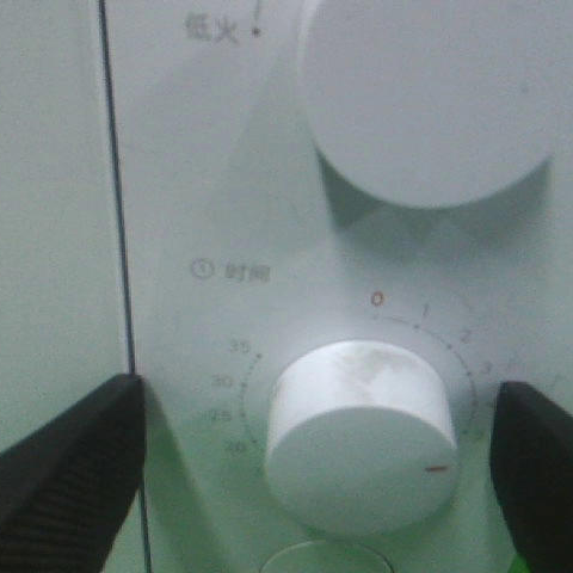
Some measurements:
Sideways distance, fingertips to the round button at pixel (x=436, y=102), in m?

0.013 meters right

